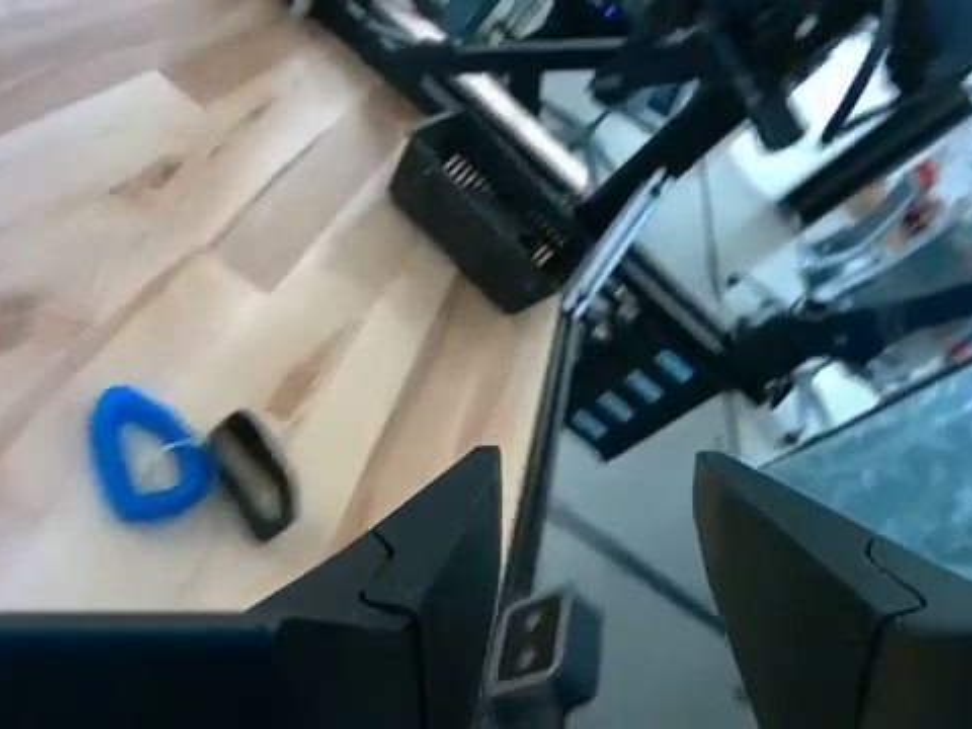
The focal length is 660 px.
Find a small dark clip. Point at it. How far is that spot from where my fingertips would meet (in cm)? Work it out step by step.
Where the fingertips would meet: at (595, 485), depth ≈ 11.0 cm
Small dark clip: at (252, 470), depth ≈ 27.9 cm
Forward = object depth - fingertip depth = 27.9 - 11.0 = 16.9 cm
Right of the fingertips ≈ -13.1 cm
Down from the fingertips ≈ 2.4 cm
Straight-line distance = sqrt(forward^2 + right^2 + down^2) = sqrt(16.9^2 + (-13.1)^2 + 2.4^2) = 21.5 cm
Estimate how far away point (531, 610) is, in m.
0.31
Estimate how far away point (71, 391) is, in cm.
25.8
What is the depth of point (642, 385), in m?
0.73
